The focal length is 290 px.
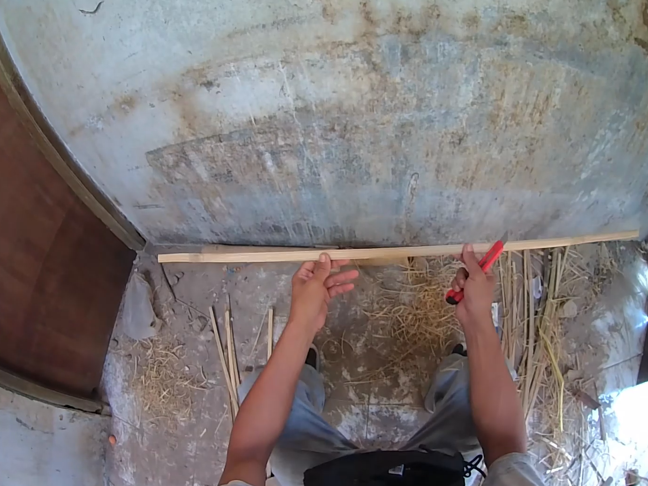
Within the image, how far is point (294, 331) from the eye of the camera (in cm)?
43.3

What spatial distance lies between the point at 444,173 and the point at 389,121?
24.6cm

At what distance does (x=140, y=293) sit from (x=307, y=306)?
99.8 cm

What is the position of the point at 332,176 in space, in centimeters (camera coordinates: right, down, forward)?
(2.4, -19.4, 83.9)

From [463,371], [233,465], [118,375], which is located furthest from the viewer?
[118,375]

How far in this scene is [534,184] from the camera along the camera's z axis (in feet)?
2.416

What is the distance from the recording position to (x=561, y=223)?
864 mm

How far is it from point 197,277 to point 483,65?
1.249m

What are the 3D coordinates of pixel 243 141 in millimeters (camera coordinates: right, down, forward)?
(-222, -277, 743)

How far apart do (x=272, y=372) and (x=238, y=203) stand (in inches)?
27.21

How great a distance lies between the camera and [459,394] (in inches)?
16.68

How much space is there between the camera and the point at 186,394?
0.886 metres

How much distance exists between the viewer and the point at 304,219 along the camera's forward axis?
102.7 cm

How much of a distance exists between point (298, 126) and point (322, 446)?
72.7cm

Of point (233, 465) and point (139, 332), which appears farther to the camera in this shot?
point (139, 332)

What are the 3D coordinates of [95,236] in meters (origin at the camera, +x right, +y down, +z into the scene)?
(-1.006, -0.020, 0.980)

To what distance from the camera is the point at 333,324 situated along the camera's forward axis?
0.978 meters

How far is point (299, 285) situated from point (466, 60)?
579mm

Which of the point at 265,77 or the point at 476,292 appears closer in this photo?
the point at 476,292

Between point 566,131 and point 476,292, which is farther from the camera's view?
point 566,131

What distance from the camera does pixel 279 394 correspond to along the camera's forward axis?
39.9cm

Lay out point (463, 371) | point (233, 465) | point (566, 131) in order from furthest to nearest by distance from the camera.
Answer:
point (566, 131) → point (463, 371) → point (233, 465)

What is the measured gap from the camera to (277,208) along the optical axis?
0.986m
